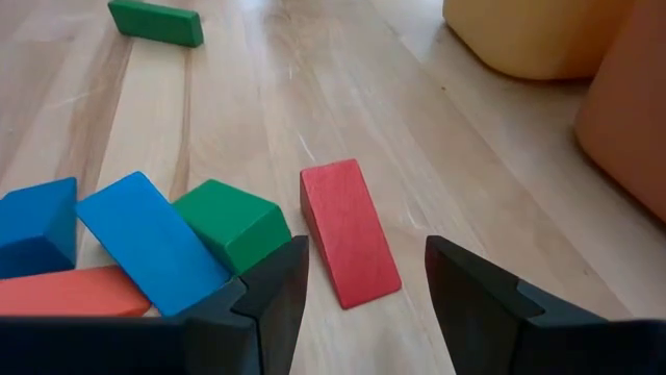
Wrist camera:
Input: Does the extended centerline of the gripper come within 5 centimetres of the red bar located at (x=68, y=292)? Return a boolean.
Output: false
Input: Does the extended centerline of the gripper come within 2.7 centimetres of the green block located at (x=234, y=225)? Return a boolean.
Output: false
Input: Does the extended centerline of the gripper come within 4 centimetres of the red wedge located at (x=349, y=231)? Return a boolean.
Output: true
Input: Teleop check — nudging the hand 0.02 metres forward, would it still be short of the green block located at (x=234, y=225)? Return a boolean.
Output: true
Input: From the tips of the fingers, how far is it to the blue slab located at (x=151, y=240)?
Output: 9.3 centimetres
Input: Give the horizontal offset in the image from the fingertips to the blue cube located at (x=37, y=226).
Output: left by 13.1 centimetres
